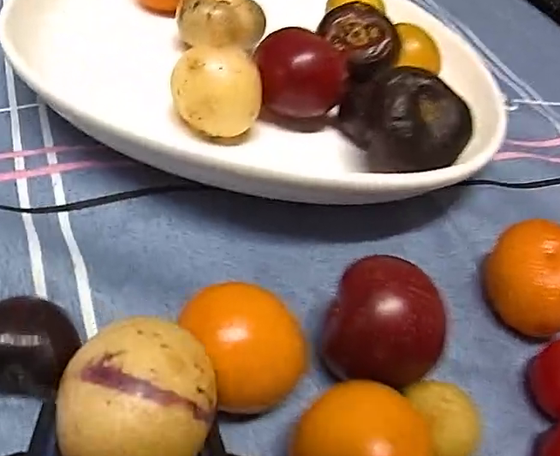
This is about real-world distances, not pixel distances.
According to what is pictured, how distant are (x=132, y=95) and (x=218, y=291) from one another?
0.130m

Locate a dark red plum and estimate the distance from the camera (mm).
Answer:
(383, 322), 139 mm

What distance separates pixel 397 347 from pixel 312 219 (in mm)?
76

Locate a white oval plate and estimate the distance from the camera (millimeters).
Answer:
(90, 82), 229 millimeters

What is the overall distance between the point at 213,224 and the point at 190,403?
10.0 centimetres

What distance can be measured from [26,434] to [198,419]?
6.0 centimetres

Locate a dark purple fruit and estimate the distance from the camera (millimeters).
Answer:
(21, 344), 120 millimeters

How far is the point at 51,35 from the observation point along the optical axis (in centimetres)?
23.8

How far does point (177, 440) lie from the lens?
0.092 m

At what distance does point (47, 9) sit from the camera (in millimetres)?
245

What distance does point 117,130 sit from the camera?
16.1cm

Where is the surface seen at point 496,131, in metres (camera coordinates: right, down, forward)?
(0.102, -0.045, 0.227)

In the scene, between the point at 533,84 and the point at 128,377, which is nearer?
the point at 128,377

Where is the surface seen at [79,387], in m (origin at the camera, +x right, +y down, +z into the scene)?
(-0.037, 0.031, 0.092)

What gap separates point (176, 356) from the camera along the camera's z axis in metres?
0.100

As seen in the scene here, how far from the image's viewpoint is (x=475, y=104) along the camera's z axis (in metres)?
0.261

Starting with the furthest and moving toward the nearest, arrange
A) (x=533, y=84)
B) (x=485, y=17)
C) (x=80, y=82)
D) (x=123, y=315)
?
(x=485, y=17) > (x=533, y=84) > (x=80, y=82) > (x=123, y=315)

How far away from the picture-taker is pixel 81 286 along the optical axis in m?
0.153

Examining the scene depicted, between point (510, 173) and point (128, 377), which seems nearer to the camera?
point (128, 377)

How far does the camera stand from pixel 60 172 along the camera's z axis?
0.189m
